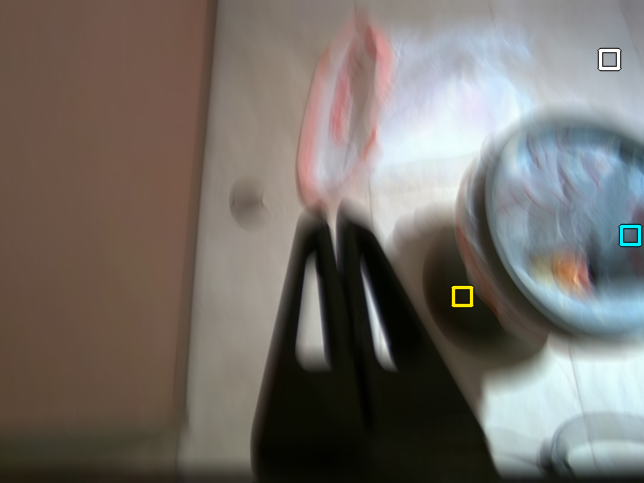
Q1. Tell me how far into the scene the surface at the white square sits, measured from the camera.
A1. 1.002 metres

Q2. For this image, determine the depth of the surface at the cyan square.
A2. 0.564 metres

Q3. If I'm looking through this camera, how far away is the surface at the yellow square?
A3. 0.624 metres

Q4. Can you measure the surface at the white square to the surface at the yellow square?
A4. 0.754 metres

